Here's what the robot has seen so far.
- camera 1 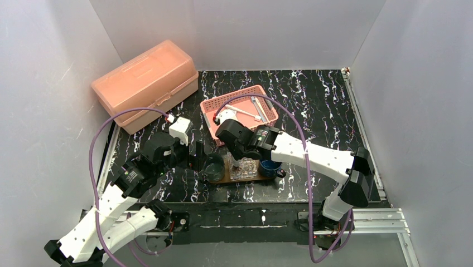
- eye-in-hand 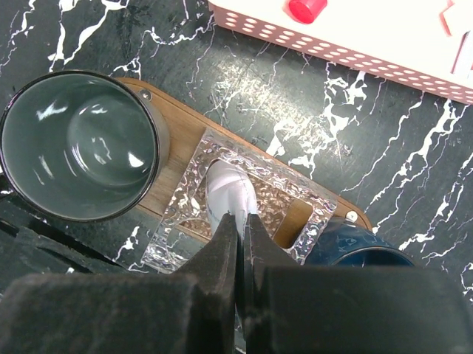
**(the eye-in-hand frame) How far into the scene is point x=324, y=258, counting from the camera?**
227mm

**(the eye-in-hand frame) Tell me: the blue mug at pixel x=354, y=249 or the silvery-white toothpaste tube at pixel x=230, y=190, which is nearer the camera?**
the silvery-white toothpaste tube

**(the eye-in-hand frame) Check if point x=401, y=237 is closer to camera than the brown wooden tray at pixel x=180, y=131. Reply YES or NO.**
NO

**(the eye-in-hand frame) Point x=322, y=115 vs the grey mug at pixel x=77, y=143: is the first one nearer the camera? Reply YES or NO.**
NO

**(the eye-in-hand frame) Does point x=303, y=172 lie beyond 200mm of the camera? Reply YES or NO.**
YES

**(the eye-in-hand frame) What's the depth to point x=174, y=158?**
279mm

